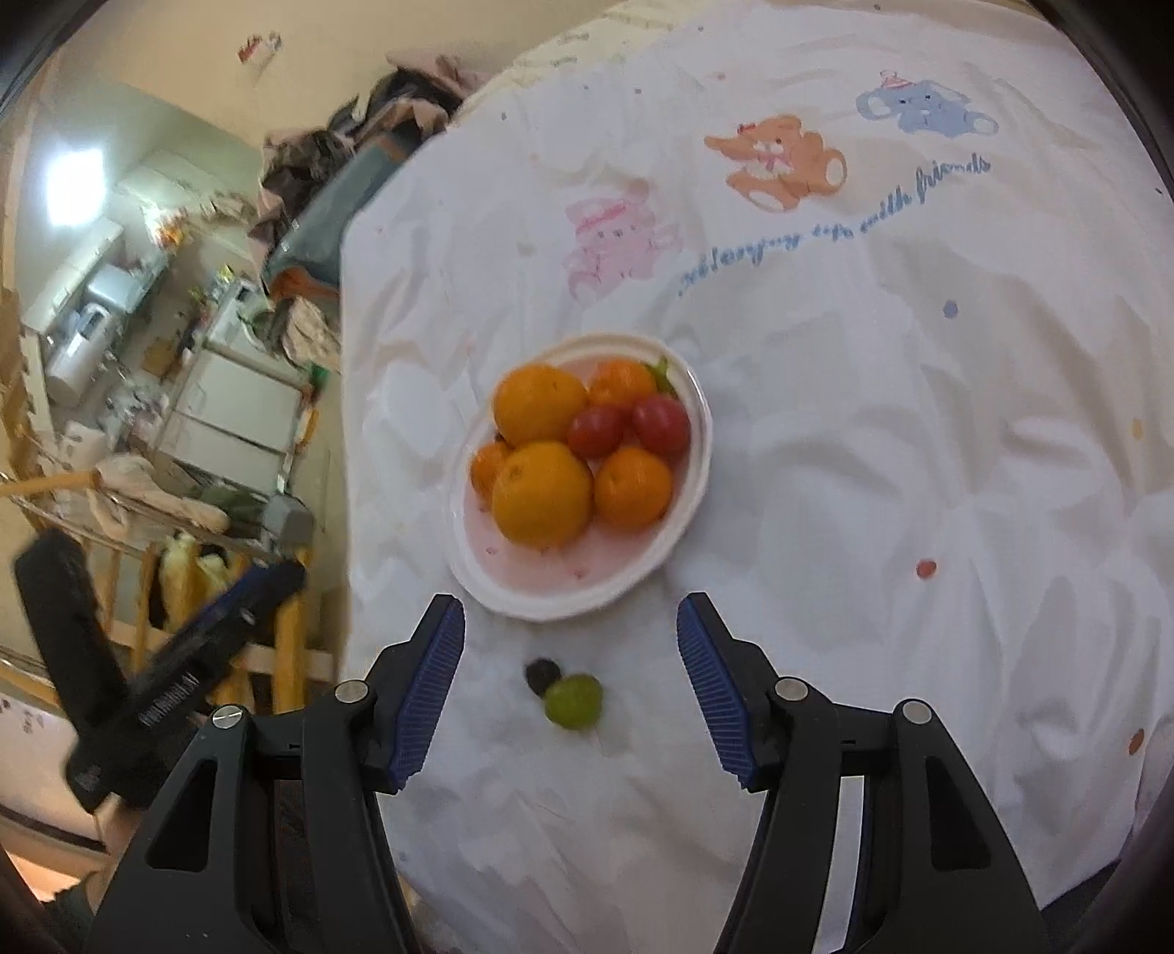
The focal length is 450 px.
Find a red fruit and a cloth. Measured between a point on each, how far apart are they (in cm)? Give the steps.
Red fruit: pixel (658, 419), depth ≈ 23.7 cm
Cloth: pixel (923, 326), depth ≈ 17.4 cm
Difference in the image plane ≈ 14.9 cm
Depth difference = 23.7 - 17.4 = 6.3 cm
Distance = sqrt(difference in the image plane^2 + depth difference^2) = sqrt(14.9^2 + 6.3^2) = 16.2 cm
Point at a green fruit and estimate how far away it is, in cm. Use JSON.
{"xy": [572, 704], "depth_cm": 21.8}
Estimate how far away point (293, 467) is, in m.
2.213
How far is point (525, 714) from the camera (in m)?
0.249
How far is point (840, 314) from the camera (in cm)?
20.7
